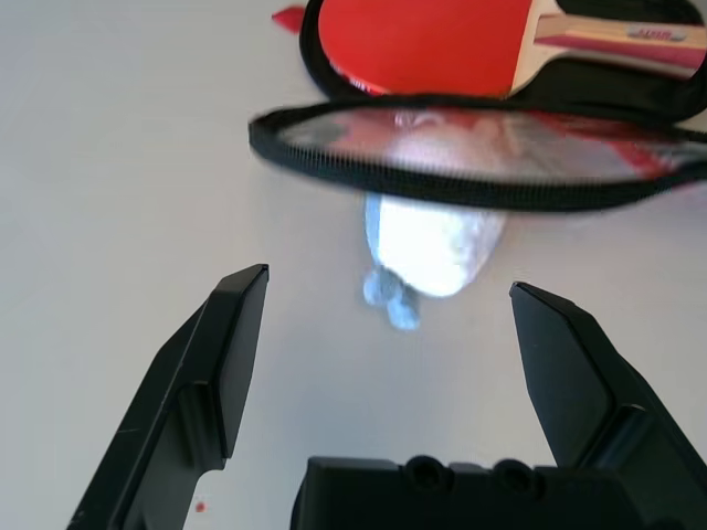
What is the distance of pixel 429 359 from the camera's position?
22.3 centimetres

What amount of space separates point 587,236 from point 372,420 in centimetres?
15.3

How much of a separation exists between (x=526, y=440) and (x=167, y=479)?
181 mm

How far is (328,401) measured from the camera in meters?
0.221

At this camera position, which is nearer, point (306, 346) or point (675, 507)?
point (675, 507)

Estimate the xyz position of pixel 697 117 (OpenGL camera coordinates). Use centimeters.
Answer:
(20.6, 9.0, -25.9)

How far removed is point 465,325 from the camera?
228 mm

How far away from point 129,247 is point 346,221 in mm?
132

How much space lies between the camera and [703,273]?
0.754 feet

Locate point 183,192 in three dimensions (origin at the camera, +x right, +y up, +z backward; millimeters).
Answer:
(-106, 47, -274)

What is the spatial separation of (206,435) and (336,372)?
5.70 inches

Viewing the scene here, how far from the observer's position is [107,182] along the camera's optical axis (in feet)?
0.934

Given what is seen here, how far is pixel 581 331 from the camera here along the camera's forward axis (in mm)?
95

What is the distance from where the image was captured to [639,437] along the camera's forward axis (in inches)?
3.06

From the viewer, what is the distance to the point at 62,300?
256 mm

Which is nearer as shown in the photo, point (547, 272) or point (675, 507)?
point (675, 507)

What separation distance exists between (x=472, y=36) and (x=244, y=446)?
0.282 m

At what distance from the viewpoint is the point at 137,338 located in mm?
243

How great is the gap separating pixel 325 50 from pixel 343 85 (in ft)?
0.107

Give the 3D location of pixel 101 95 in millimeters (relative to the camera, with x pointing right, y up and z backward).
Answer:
(-182, 125, -314)

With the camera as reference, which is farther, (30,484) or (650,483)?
(30,484)
